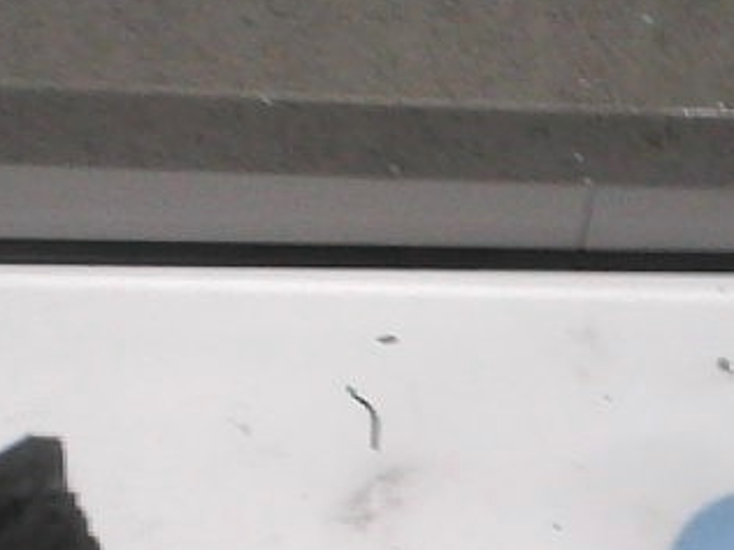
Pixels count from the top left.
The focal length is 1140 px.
> Quick one: depth of the spot at pixel (377,456) (cm)?
44.6 centimetres
> I'd like the distance from the camera to the spot at pixel (547,87). [cm]
47.6 centimetres
> Checking: how far is the spot at pixel (586,469) from my camera right now (cm)?
44.0 centimetres
> Camera distance of the spot at pixel (108,319) (cm)?
50.4 centimetres
